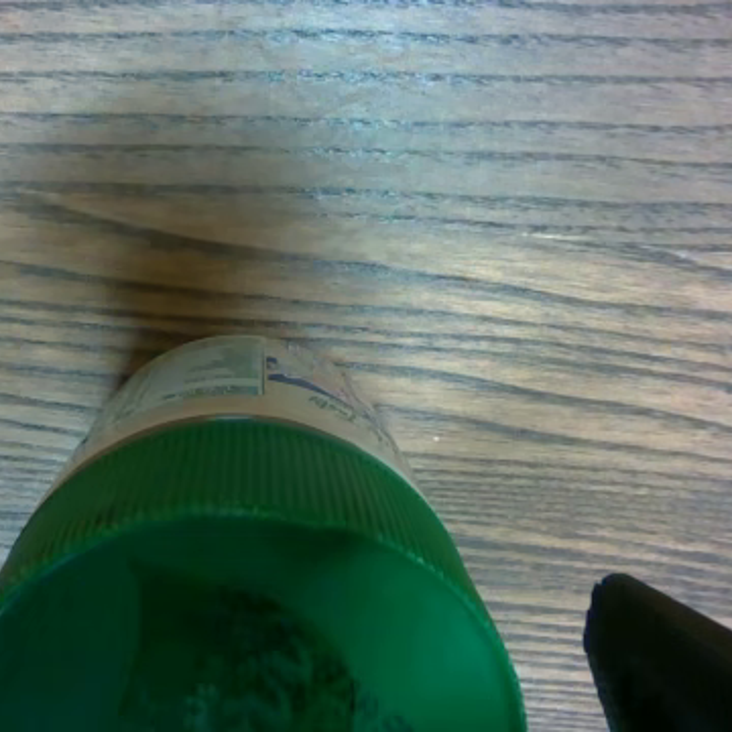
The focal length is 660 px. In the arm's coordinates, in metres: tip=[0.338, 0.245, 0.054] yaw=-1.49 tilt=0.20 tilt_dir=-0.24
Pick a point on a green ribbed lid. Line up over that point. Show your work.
Green ribbed lid: at (232, 590)
Going straight down, the gripper lands at: (259, 454)
Gap right in the image: about -0.006 m
Gap up in the image: about 0.017 m, after correcting for the viewing angle (in raw pixels, the point is below the landing spot)
Image right, in the arm's axes = (cos(yaw), sin(yaw)) = (cos(-1.49), sin(-1.49)) = (0.081, -0.997)
Image up, in the arm's axes = (-sin(yaw), cos(yaw)) = (0.997, 0.081)
Move = gap right * image right + gap up * image up = -0.006 * (0.081, -0.997) + 0.017 * (0.997, 0.081) = (0.016, 0.007) m
Target = tip + move = (0.338, 0.245) + (0.016, 0.007) = (0.354, 0.252) m
Distance to move = sqrt(0.016^2 + 0.007^2) = 0.017 m
Lined up to begin with (within 0.02 m)? 0.017 < 0.02, so yes
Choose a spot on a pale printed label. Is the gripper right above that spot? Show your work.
Pale printed label: at (228, 377)
Going straight down, the gripper lands at: (259, 454)
Gap right in the image: about -0.006 m
Gap up in the image: about 0.028 m
Image right, in the arm's axes = (cos(yaw), sin(yaw)) = (cos(-1.49), sin(-1.49)) = (0.081, -0.997)
Image up, in the arm's axes = (-sin(yaw), cos(yaw)) = (0.997, 0.081)
Move = gap right * image right + gap up * image up = -0.006 * (0.081, -0.997) + 0.028 * (0.997, 0.081) = (0.027, 0.008) m
Target = tip + move = (0.338, 0.245) + (0.027, 0.008) = (0.365, 0.253) m
Distance to move = sqrt(0.027^2 + 0.008^2) = 0.028 m
Lined up (within 0.02 m)? 0.028 >= 0.02, so no
